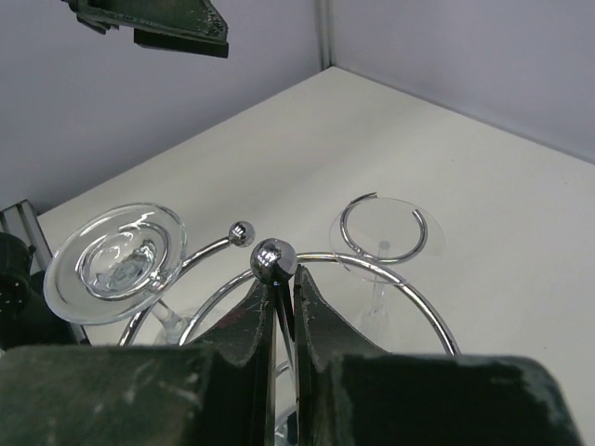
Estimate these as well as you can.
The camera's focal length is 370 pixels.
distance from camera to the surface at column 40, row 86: 22.8 inches.
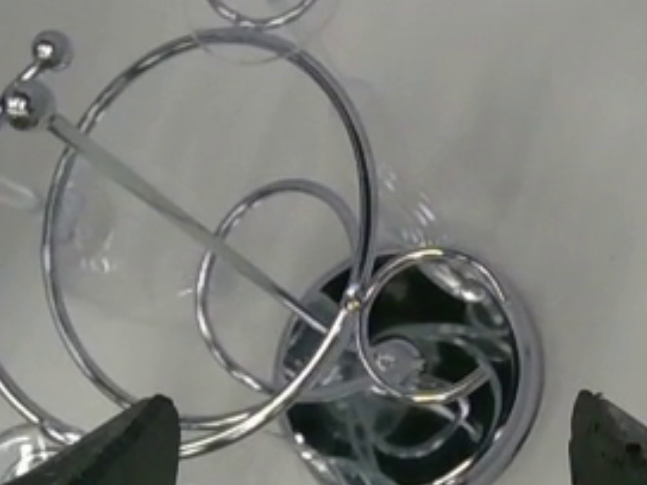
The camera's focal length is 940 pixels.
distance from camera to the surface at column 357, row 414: 19.5 inches.
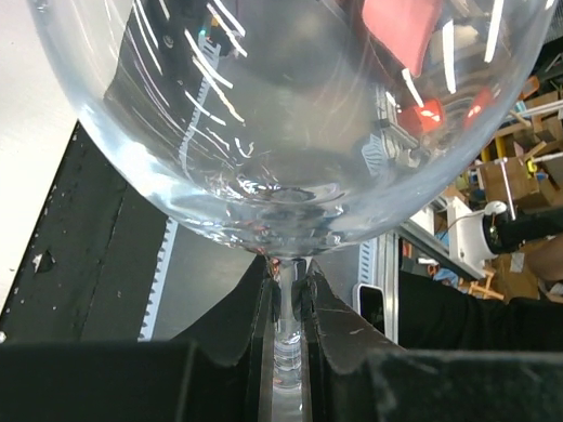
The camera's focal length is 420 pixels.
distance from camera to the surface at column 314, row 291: 4.3 inches.
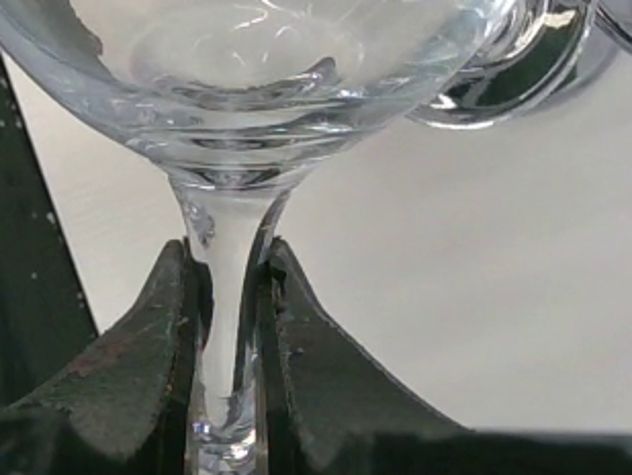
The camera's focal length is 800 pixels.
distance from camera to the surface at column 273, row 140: 3.1 inches.
